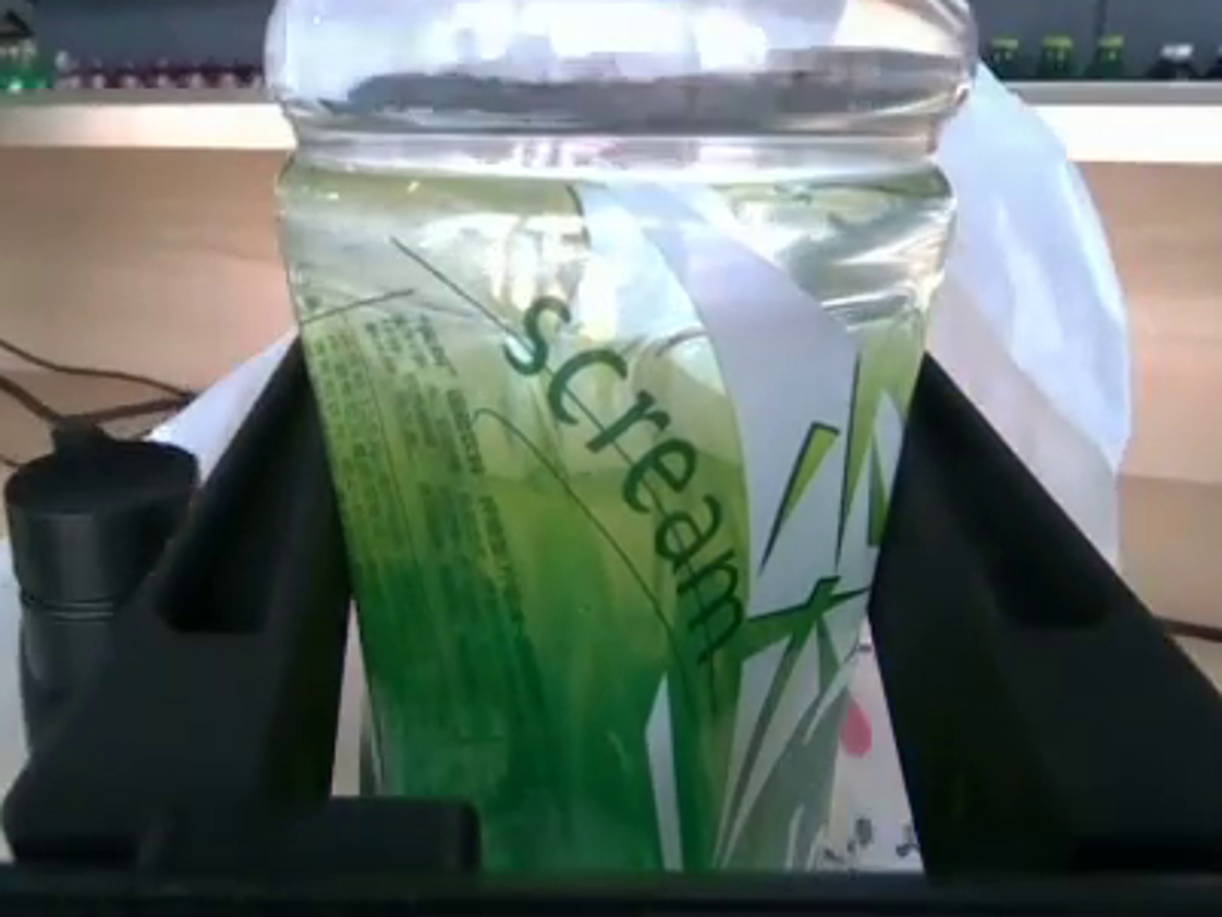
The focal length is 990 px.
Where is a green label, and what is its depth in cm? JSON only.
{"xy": [614, 415], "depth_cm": 8.0}
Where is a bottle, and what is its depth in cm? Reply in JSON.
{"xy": [641, 202], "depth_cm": 7.7}
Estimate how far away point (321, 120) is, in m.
0.087
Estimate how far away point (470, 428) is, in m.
0.083
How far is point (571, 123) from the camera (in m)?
0.080
